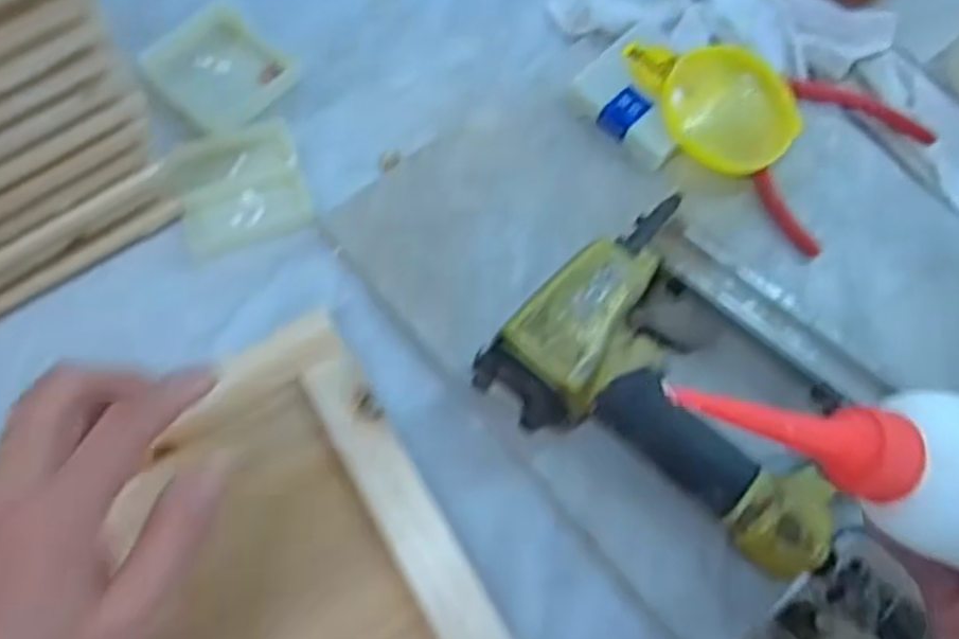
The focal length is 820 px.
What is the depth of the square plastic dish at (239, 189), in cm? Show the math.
Endpoints: (178, 206), (302, 169)
Actual size ≈ 7.5 cm
Apparent size = √((302 - 178)² + (206 - 169)²) = 129 px
Distance = focal length × actual size / apparent size = 820 × 7.5 / 129 = 47.7 cm
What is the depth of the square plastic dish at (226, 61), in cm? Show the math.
Endpoints: (173, 29), (261, 116)
Actual size ≈ 7.7 cm
Apparent size = √((261 - 173)² + (116 - 29)²) = 124 px
Distance = focal length × actual size / apparent size = 820 × 7.7 / 124 = 50.9 cm
